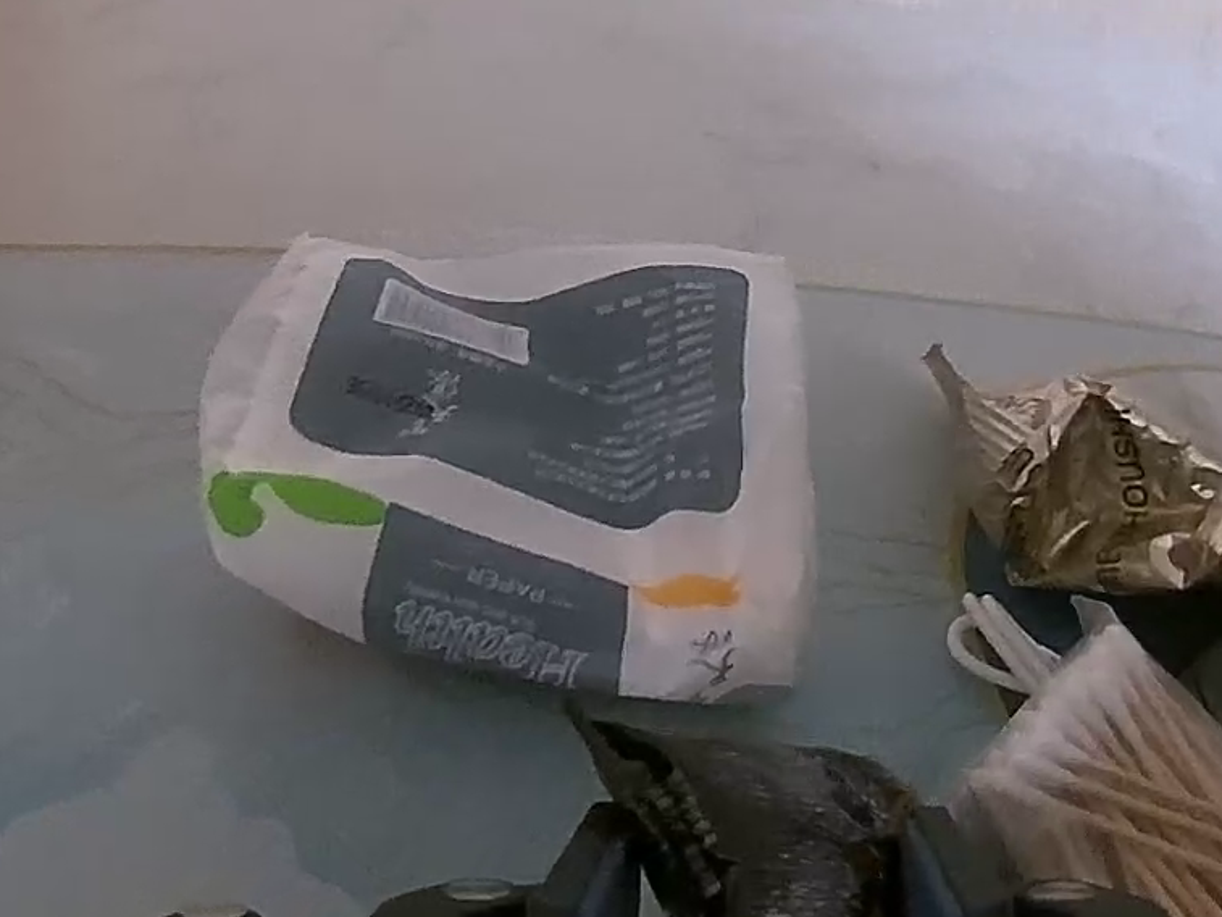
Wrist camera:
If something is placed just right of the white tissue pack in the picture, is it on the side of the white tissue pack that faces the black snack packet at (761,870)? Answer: Yes
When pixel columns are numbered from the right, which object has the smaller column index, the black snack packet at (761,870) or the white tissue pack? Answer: The black snack packet
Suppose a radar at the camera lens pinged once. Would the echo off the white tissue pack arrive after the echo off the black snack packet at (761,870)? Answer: Yes
